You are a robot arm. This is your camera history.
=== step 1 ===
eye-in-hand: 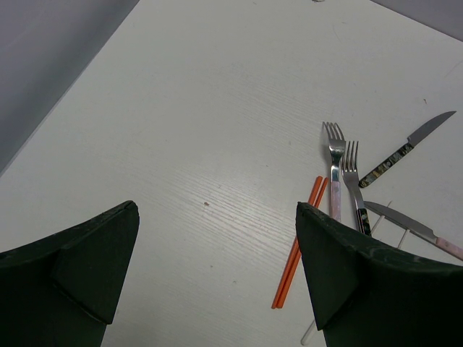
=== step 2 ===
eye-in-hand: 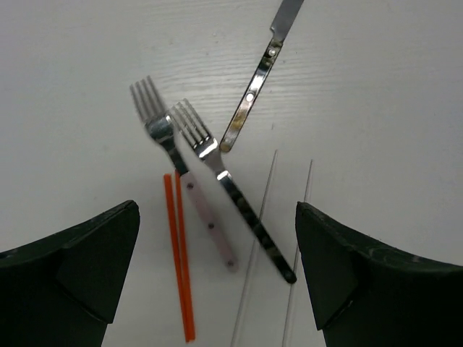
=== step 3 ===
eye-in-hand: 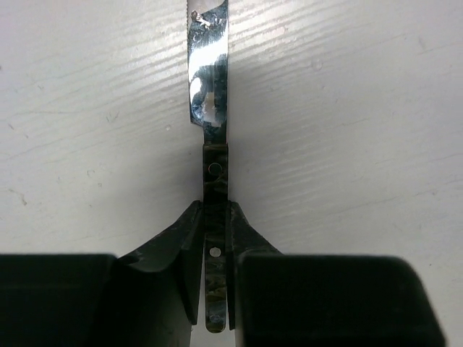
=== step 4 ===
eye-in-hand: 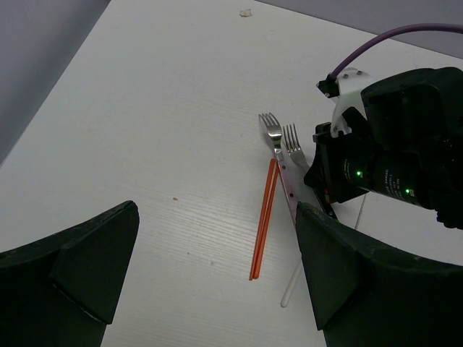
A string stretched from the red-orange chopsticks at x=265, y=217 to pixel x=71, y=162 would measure 0.30 m.
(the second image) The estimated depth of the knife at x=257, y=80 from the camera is 0.27 m.
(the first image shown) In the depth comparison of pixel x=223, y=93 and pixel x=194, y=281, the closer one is pixel x=194, y=281.
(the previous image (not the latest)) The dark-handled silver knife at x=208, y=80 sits 0.12 m from the camera.
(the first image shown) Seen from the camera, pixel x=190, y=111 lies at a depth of 0.42 m.
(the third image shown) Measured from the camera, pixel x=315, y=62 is 0.13 m away.
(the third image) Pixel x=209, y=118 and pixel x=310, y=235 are 0.08 m apart.
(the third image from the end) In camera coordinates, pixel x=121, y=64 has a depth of 0.27 m.
